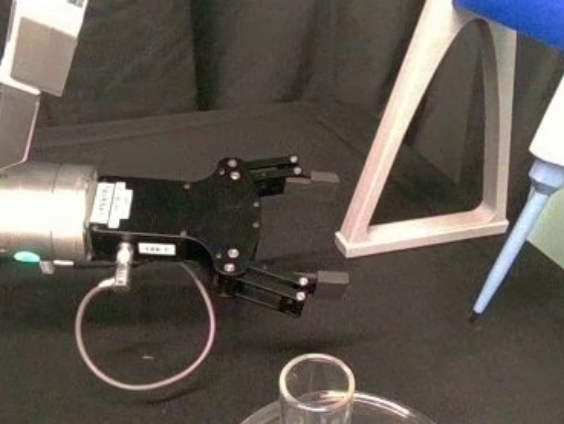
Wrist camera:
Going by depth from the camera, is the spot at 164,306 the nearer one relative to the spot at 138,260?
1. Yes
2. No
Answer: 2.
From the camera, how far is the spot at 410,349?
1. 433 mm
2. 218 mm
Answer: 1.
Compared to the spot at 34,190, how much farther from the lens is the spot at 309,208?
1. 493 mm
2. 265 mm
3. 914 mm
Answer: 2.
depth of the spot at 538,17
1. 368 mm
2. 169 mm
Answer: 1.
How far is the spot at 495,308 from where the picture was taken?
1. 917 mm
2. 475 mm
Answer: 2.
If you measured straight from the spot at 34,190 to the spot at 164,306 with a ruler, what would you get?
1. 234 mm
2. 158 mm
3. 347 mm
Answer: 2.
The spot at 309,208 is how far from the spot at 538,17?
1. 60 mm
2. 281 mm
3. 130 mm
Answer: 2.
